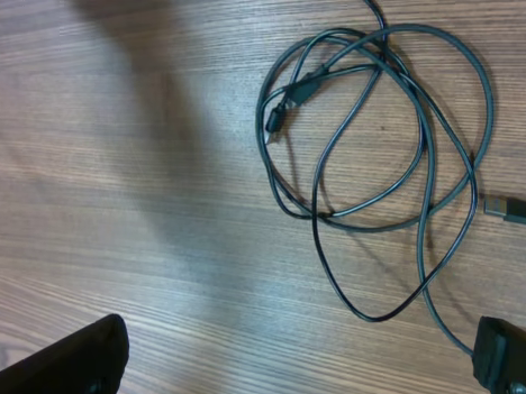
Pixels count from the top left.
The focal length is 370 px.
To reach the plug at x=519, y=210, the hand has to go right.
